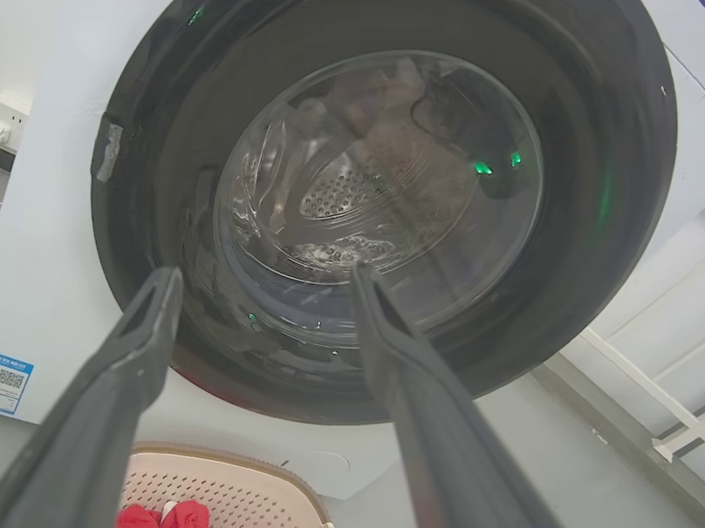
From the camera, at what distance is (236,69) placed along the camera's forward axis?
0.986 ft

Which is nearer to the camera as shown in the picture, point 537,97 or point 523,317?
point 537,97

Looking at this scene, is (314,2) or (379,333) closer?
(379,333)

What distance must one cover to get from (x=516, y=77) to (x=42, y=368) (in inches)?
22.23

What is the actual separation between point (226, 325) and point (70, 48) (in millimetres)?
280

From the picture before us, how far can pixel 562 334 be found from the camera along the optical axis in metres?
0.488

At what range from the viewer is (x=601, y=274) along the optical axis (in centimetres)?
45.0

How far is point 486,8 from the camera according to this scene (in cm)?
31.3

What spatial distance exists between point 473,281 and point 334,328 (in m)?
0.159

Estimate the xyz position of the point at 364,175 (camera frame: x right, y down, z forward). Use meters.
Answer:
(0.011, -0.091, 0.447)

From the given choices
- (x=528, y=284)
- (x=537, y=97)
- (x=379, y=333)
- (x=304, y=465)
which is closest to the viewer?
(x=379, y=333)

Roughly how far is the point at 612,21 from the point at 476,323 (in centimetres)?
29.7

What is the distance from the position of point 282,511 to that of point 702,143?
0.638 meters

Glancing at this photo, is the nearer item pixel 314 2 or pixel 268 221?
pixel 314 2

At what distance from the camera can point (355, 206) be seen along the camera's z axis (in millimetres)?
469

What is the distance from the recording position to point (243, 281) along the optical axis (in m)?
0.435

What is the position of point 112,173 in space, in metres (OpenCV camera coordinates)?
(-0.185, -0.070, 0.302)

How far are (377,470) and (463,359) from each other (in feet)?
1.042

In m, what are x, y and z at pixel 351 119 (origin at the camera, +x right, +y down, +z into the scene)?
(-0.002, -0.134, 0.398)

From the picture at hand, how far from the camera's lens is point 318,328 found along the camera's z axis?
489mm

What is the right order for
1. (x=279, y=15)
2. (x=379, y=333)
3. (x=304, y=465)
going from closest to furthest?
(x=379, y=333)
(x=279, y=15)
(x=304, y=465)

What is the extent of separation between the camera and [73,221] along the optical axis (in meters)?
0.350

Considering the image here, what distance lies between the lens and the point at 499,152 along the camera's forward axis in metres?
0.418
